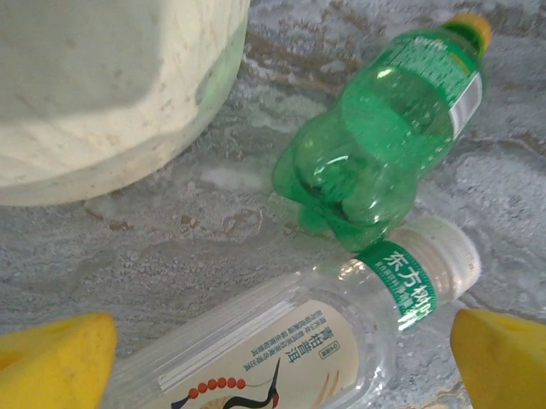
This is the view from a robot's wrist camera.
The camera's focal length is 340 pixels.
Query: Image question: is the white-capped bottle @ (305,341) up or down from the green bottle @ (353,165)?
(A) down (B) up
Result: (A)
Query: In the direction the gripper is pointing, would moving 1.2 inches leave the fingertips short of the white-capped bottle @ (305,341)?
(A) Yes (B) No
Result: (B)
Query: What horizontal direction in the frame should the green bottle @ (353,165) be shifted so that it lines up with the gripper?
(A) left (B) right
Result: (A)
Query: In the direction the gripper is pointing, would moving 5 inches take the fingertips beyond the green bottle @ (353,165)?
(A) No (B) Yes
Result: (B)
